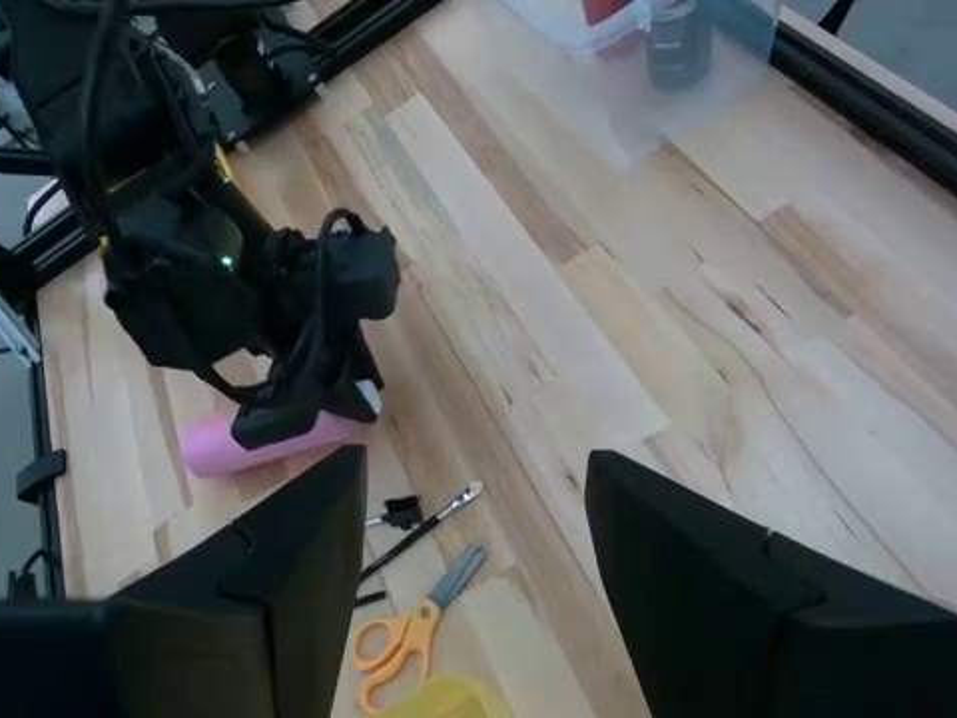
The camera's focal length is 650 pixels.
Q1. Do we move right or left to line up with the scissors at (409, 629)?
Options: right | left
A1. left

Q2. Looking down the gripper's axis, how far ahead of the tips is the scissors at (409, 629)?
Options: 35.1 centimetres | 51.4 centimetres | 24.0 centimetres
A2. 24.0 centimetres

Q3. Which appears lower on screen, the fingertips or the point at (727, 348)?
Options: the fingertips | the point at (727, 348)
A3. the fingertips

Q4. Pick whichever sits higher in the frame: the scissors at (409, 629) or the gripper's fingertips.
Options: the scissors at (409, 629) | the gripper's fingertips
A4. the gripper's fingertips

